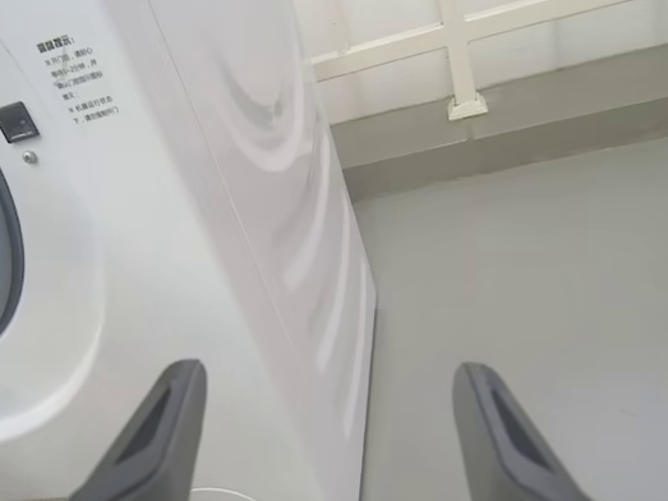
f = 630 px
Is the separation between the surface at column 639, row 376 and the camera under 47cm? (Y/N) N
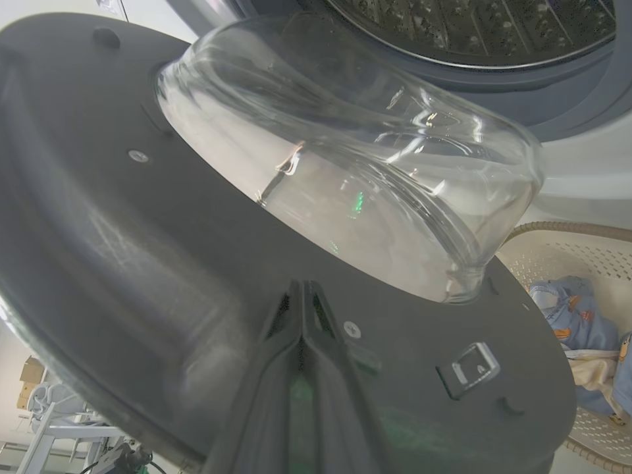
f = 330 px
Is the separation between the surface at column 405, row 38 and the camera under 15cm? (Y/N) N
